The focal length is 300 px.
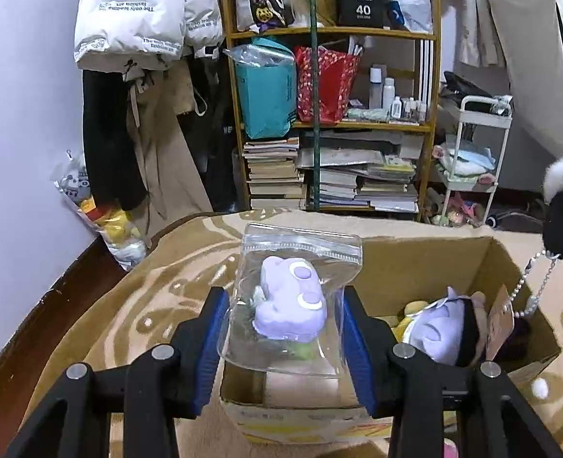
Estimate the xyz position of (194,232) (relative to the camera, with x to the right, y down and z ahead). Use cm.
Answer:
(-15.4, 0.7, 51.6)

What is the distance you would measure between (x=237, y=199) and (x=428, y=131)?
761mm

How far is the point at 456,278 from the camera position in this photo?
0.896ft

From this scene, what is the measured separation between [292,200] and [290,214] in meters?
0.59

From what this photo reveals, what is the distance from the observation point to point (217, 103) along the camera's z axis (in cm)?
103.7

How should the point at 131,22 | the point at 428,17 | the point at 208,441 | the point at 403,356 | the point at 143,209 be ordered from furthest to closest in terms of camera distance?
the point at 143,209, the point at 428,17, the point at 131,22, the point at 208,441, the point at 403,356

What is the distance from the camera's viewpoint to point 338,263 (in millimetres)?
135

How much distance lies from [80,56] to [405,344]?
28.69 inches

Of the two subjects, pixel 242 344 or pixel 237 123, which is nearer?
pixel 242 344

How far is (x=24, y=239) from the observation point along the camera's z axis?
0.73m

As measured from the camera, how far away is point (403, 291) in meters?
0.28

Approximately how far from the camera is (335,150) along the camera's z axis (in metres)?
1.04

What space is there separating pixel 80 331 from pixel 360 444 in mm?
405

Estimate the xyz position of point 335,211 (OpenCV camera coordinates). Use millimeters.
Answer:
(207, -67, 1149)

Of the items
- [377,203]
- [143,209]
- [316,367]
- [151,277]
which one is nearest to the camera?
[316,367]

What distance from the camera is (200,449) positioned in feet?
0.68

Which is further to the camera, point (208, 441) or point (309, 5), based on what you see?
point (309, 5)

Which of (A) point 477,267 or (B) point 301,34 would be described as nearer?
(A) point 477,267

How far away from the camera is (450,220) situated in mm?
1005

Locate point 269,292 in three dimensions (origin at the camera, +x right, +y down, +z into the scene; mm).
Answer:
(-5, 25, 118)

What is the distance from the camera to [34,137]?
2.327 ft

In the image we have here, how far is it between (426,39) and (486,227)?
665mm

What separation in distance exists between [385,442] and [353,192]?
957mm
